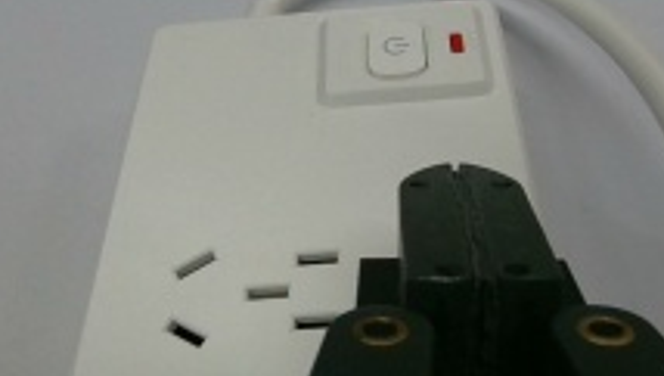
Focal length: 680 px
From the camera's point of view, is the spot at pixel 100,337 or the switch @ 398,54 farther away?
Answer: switch @ 398,54
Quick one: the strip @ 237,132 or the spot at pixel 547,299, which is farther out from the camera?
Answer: strip @ 237,132
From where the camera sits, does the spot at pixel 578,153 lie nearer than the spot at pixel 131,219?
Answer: No
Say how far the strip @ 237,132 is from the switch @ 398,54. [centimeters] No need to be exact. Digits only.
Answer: 4
